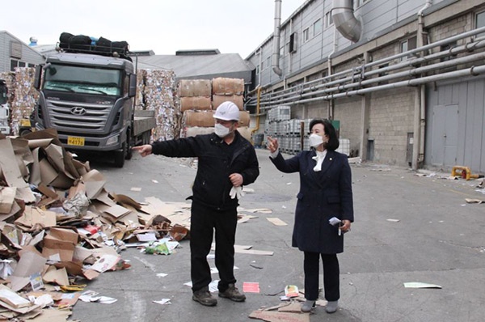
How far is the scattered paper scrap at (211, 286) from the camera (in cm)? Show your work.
Opposite edges: (183, 284), (218, 282)
Real span ~ 37.0 cm
Span in pixels = sqrt((218 - 183)**2 + (284 - 282)**2) = 35 px
Focal length ~ 480 px
Depth = focal length * real span / span in pixels = 480 * 37.0 / 35 = 507.4 cm
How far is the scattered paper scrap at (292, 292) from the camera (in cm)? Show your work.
Opposite edges: (284, 291), (299, 291)
Real span ~ 14.7 cm
Span in pixels = 299 - 284 = 15 px
Depth = focal length * real span / span in pixels = 480 * 14.7 / 15 = 470.4 cm
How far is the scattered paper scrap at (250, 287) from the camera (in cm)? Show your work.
Opposite edges: (242, 287), (259, 287)
Real span ~ 18.2 cm
Span in pixels = 259 - 242 = 17 px
Depth = focal length * real span / span in pixels = 480 * 18.2 / 17 = 513.9 cm
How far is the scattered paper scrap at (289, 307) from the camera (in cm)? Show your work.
Opposite edges: (278, 308), (301, 309)
Real span ~ 20.6 cm
Span in pixels = sqrt((301 - 278)**2 + (309 - 308)**2) = 23 px
Depth = focal length * real span / span in pixels = 480 * 20.6 / 23 = 429.9 cm
